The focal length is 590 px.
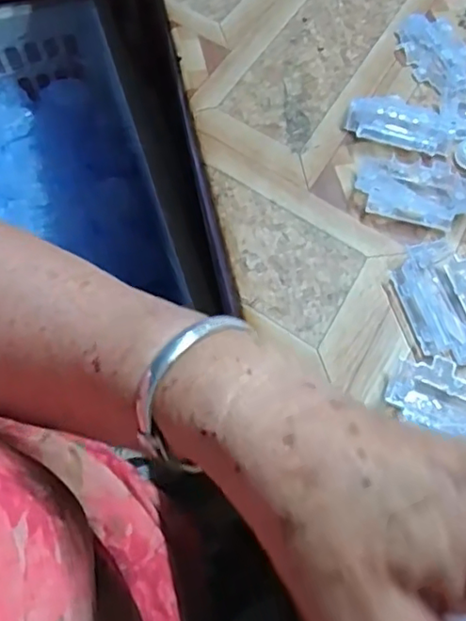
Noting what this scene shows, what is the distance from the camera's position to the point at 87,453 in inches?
16.20

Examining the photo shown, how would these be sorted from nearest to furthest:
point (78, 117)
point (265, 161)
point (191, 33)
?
point (265, 161) < point (191, 33) < point (78, 117)

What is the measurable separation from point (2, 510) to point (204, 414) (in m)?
0.098

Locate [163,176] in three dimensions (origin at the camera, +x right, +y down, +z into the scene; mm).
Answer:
(-163, -317, 1385)

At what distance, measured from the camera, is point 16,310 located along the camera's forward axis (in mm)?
242

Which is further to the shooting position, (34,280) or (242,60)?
(242,60)

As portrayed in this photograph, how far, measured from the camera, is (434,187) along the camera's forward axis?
0.345 m

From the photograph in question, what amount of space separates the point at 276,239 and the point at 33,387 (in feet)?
0.509

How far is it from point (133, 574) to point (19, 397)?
16.3 centimetres

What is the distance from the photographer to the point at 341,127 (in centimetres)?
37.2

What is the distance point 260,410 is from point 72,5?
84.5cm

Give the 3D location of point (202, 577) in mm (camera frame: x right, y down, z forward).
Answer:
(-19, 179, 425)

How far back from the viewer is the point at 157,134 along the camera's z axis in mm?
1293

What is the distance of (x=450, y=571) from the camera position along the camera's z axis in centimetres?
14.8

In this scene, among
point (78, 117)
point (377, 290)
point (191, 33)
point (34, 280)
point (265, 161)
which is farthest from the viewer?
point (78, 117)

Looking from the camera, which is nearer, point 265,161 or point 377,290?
point 377,290

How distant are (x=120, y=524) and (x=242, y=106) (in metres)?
0.278

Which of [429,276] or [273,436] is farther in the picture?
[429,276]

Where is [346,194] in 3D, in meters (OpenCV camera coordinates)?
(0.069, -0.071, 0.350)

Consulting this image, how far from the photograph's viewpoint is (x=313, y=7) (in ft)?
1.377

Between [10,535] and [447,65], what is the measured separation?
1.212ft

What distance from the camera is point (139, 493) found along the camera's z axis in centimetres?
40.9

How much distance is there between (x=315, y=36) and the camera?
0.409 metres
